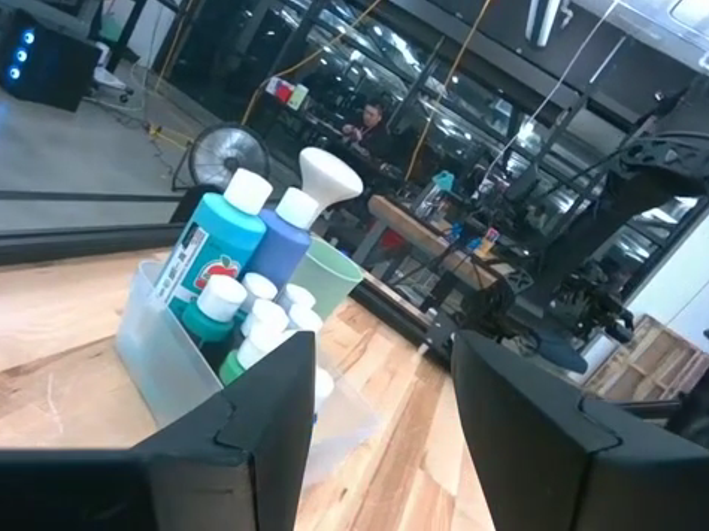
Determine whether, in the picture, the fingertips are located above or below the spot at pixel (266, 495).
Above
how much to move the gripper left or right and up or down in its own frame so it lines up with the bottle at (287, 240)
5.6 centimeters left; 4.9 centimeters down
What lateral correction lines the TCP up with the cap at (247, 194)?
8.0 centimeters left
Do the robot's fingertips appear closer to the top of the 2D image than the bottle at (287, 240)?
No
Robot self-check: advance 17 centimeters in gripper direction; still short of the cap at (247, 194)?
Yes
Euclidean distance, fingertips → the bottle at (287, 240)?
26.0 centimeters
